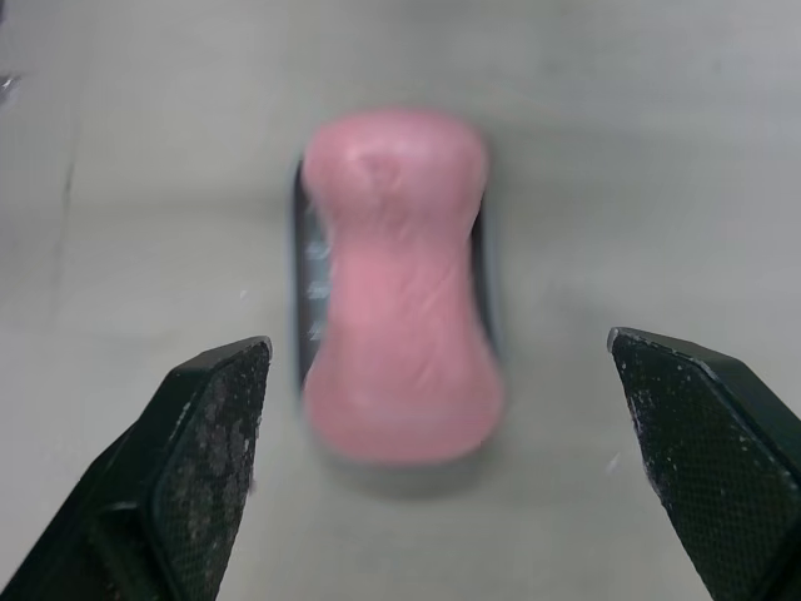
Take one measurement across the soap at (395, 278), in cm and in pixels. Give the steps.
True span ≈ 9.1 cm
Edge pixels: (383, 110), (409, 464)
Span in the image = √((409 - 383)² + (464 - 110)²) = 355 px
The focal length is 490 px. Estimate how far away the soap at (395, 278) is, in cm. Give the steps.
Distance = focal length · true span / span in the image = 490 · 9.1 / 355 = 12.6 cm
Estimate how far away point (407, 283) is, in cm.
12.0
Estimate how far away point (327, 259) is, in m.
0.146
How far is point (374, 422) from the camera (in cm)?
11.5
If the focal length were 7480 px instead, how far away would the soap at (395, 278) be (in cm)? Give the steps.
Distance = focal length · true span / span in the image = 7480 · 9.1 / 355 = 191.7 cm
